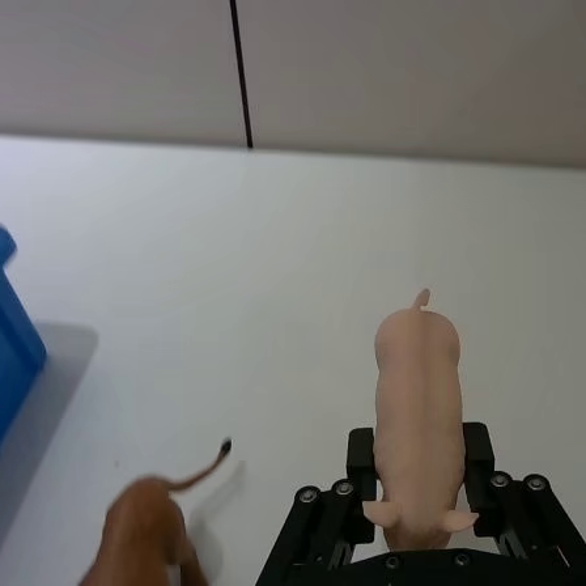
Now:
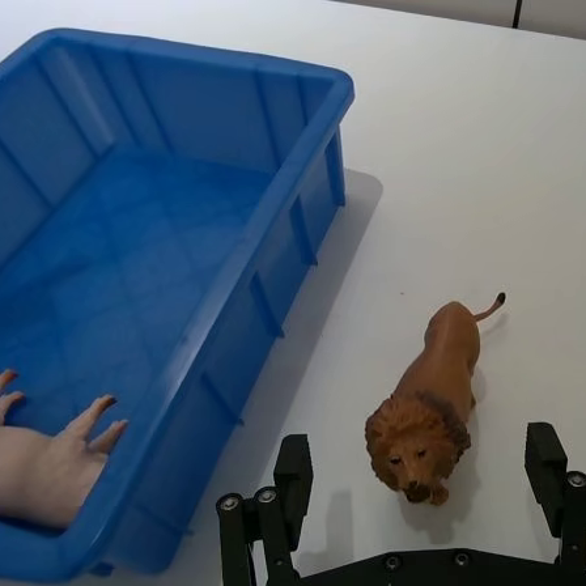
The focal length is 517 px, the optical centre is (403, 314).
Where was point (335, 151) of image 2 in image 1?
[4, 312]
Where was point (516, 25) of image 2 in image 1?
[250, 145]
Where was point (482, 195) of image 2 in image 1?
[215, 327]
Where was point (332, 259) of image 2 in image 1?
[26, 440]
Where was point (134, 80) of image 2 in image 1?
out of view
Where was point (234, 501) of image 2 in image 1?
on the gripper
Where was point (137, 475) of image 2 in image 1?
out of view
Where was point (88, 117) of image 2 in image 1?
out of view
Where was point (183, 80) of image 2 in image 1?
out of view
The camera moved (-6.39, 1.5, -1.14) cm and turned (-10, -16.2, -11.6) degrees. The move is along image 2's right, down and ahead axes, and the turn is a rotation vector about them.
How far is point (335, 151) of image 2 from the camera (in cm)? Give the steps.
Same point in image 1: (4, 312)
Lens distortion: small
Without the rotation = (4, 312) rotated by (10, 16.2, 11.6) degrees = (208, 171)
Shift in x = 208 - 335 = -127 px
Pixels from centre = 208 - 403 = -195 px
Depth = (focal length * move right - pixels from centre * move ahead) / shift = (517 * (-6.39) - (-195) * (-1.14)) / (-127) = (-3303.63 - 222.3) / (-127) = -3525.93 / (-127) = 27.8 cm
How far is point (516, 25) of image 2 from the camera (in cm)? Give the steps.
Same point in image 1: (250, 145)
Lens distortion: small
Without the rotation = (250, 145) rotated by (10, 16.2, 11.6) degrees = (442, 32)
Shift in x = 442 - 516 = -74 px
Pixels from centre = 442 - 403 = 39 px
Depth = (focal length * move right - pixels from centre * move ahead) / shift = (517 * (-6.39) - 39 * (-1.14)) / (-74) = (-3303.63 - (-44.46)) / (-74) = -3259.17 / (-74) = 44.0 cm
